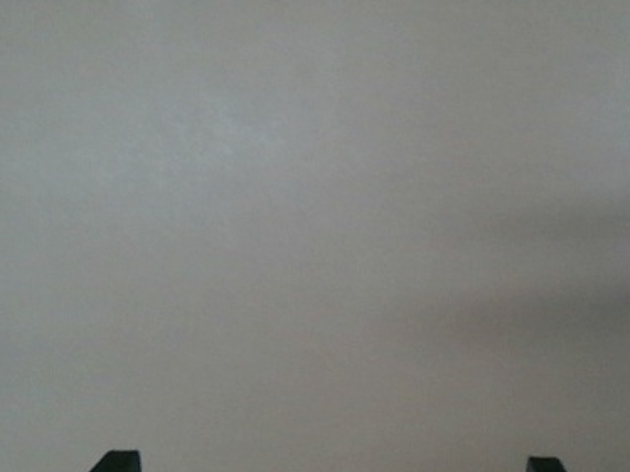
How much is the distance from the surface at <76, 375> to the surface at <603, 380>? Tell me briefly. Answer: It's about 50.9 centimetres.
So how far away from us is the surface at <603, 380> in this picture? Tell me briefly. Answer: It's roughly 59.4 centimetres from the lens.
Estimate the distance between the camera and the surface at <411, 7>. Tell me briefly. Answer: 58.8 centimetres from the camera.
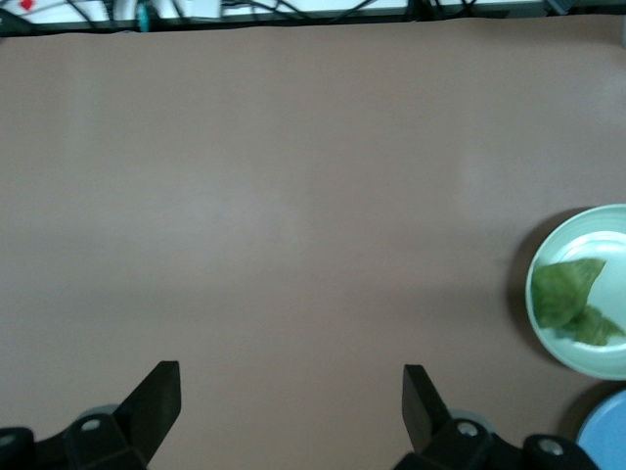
How much is the distance from the surface at <368, 393> to the surface at <305, 26>? Tell me briefly. Answer: It's about 46.9 centimetres.
So how far away from us is the surface at <195, 410> in this picture? Tell me briefly. Answer: It's roughly 50.4 centimetres from the lens.
Estimate the distance between the camera and the surface at <368, 393>. Tell me briefly. Answer: 48.1 centimetres from the camera.
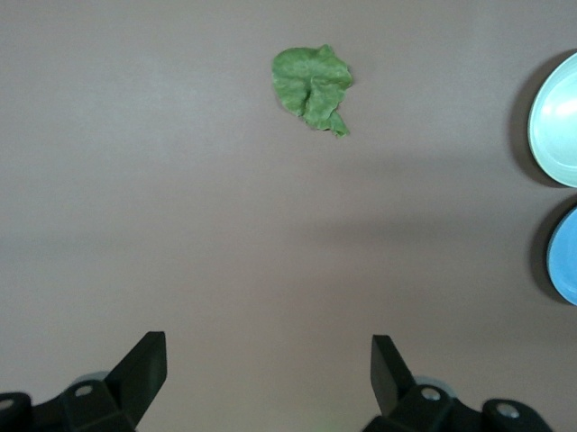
How much is the distance from the surface at <466, 159> to the surface at <217, 27>? Tell me briefly. Answer: It's about 40.7 centimetres.
So how far away from us is the surface at <111, 195> in this picture? Tell me briefly. Answer: It's roughly 52.8 centimetres from the lens.
Estimate the distance between the camera and the surface at <67, 306>. Tell me briefly. Answer: 57.1 centimetres from the camera.
